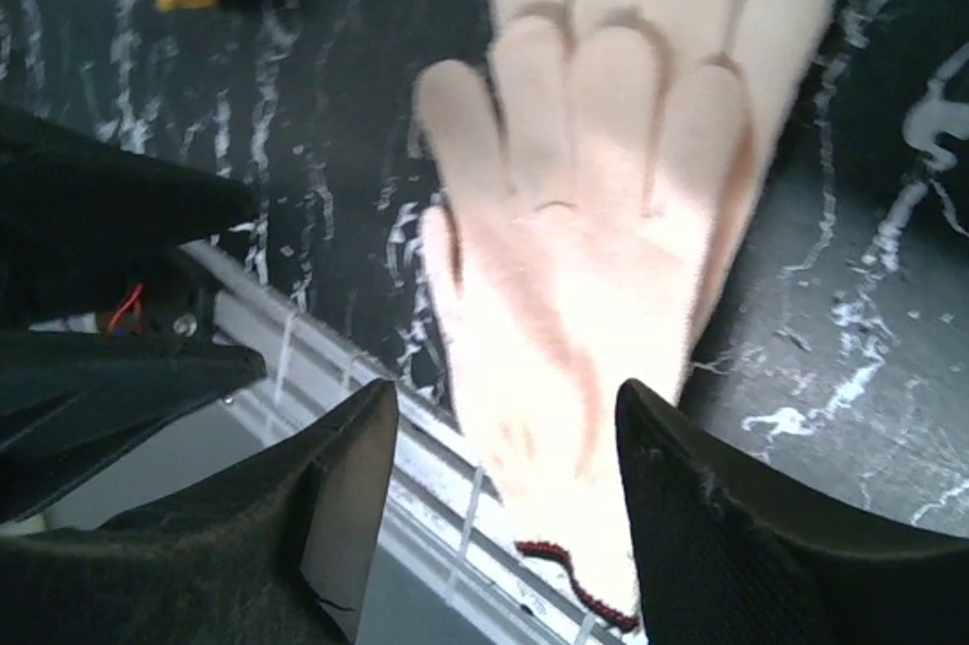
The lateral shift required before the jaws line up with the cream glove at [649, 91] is 4 cm right.
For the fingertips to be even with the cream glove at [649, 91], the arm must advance 11 cm.
